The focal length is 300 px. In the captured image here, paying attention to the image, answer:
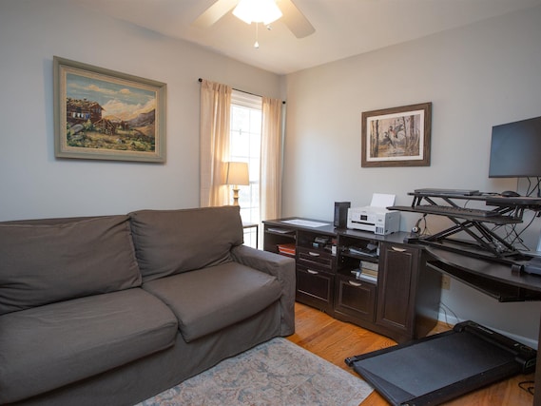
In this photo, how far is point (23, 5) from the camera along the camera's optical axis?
2110 mm

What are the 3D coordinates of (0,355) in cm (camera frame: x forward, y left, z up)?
(125, 109, -62)

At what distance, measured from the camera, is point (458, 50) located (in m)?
2.38

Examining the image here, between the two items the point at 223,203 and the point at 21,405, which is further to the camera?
the point at 223,203

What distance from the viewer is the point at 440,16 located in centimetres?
224

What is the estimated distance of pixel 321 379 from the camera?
1.80m

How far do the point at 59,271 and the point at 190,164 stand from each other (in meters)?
1.54

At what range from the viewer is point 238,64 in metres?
3.28

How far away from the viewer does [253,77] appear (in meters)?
3.44

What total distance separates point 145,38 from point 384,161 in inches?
95.2

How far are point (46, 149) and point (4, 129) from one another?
25 centimetres

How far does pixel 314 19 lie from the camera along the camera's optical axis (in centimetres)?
236

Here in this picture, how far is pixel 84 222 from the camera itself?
1968 millimetres

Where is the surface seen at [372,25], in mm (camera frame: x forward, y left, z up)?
(2392, -827, 1441)

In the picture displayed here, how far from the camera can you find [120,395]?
1.54 meters

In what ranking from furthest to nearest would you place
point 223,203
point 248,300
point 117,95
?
point 223,203, point 117,95, point 248,300

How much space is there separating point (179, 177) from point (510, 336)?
309 cm

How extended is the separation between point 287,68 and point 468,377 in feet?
10.8

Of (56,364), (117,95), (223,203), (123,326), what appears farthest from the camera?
(223,203)

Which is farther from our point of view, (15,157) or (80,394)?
(15,157)

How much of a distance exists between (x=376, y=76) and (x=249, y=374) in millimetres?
2761

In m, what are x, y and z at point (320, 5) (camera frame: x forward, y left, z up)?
(2.15, -0.37, 1.43)

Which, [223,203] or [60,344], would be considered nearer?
[60,344]
